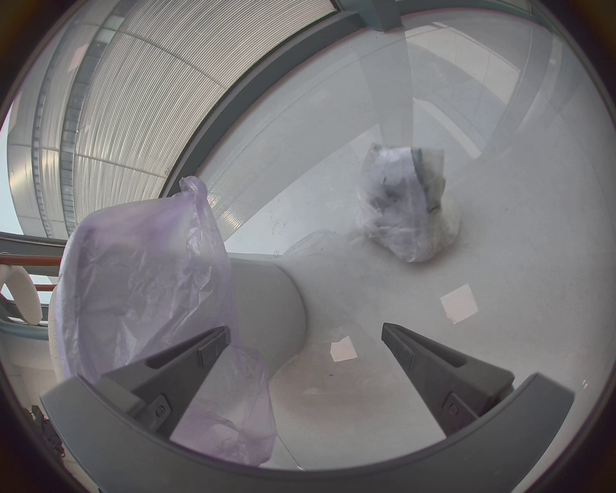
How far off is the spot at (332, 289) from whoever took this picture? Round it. 21 cm
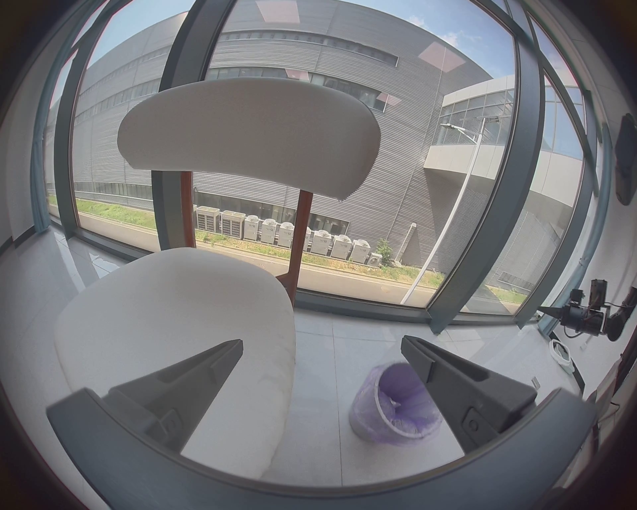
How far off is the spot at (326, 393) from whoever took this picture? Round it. 50 cm
